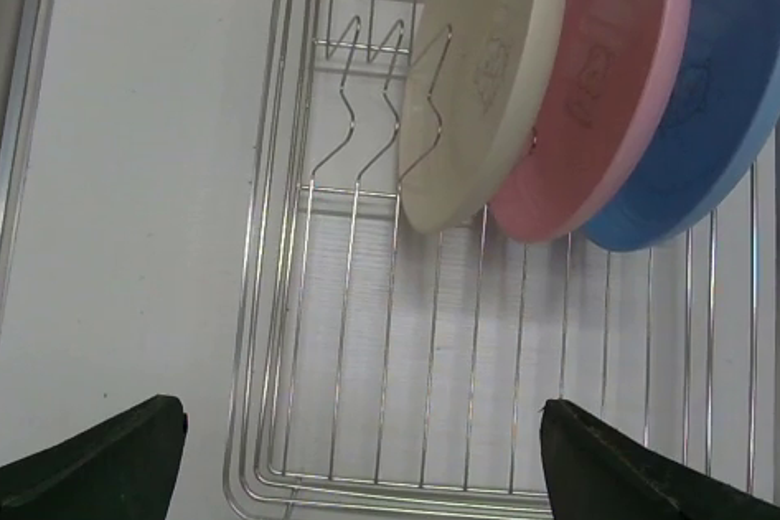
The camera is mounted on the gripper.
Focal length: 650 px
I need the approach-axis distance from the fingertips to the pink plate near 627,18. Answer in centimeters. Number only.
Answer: 23.3
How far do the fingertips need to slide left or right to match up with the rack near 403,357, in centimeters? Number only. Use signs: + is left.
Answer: -1.9
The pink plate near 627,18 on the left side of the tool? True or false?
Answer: false
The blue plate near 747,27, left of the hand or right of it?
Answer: right
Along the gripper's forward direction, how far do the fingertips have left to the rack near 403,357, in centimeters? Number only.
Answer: 19.5
